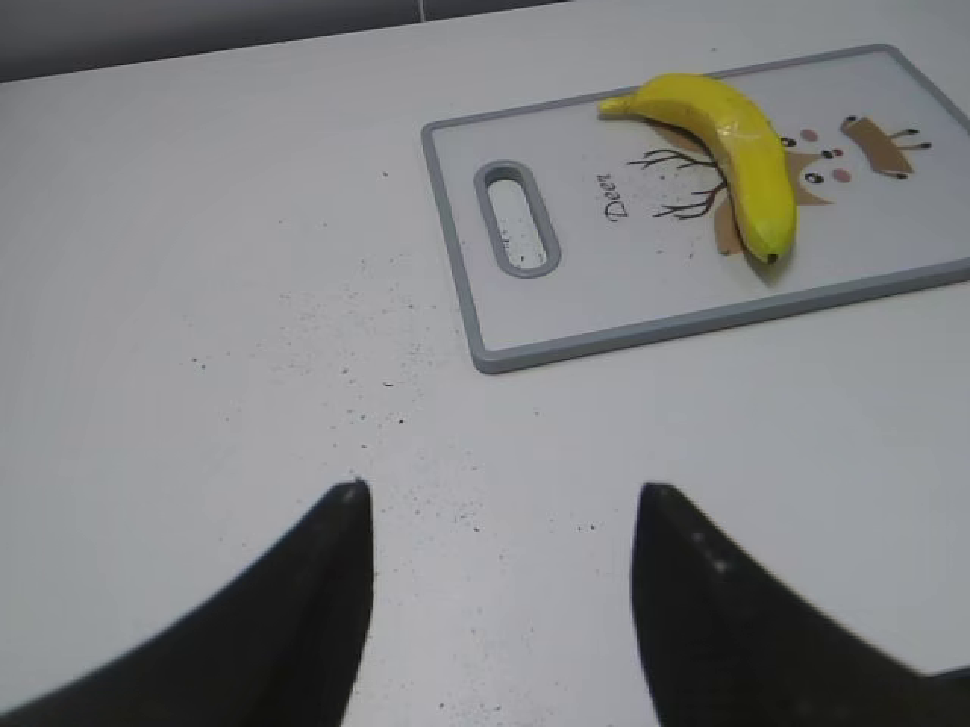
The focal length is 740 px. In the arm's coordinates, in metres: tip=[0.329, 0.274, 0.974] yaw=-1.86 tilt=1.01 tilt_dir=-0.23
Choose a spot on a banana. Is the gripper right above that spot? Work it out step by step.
Banana: pixel (699, 105)
Going straight down, the gripper lands: below the picture
Error right in the picture ≈ 0.115 m
Error up in the picture ≈ 0.362 m
Picture right, in the arm's axes = (cos(yaw), sin(yaw)) = (cos(-1.86), sin(-1.86)) = (-0.285, -0.958)
Picture up, in the arm's axes = (-sin(yaw), cos(yaw)) = (0.958, -0.285)
Move = error right · picture right + error up · picture up = 0.115 · (-0.285, -0.958) + 0.362 · (0.958, -0.285) = (0.314, -0.213) m
Goal = tip + move = (0.329, 0.274) + (0.314, -0.213) = (0.643, 0.061) m
Distance to move = √(0.314² + (-0.213)²) = 0.379 m
Lined up (within 0.02 m)? 0.379 ≥ 0.02, so no
